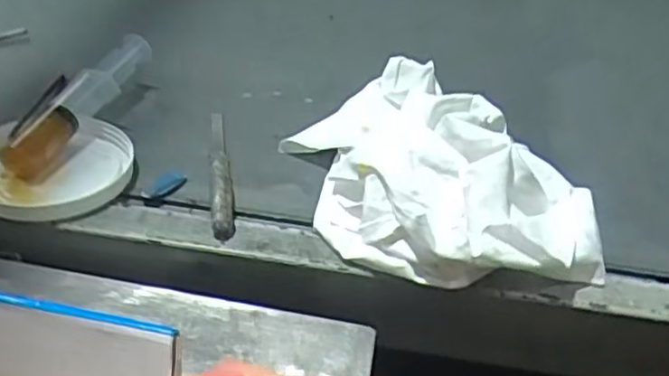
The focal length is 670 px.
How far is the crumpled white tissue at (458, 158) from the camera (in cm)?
54.5
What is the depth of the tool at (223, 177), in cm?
56.4
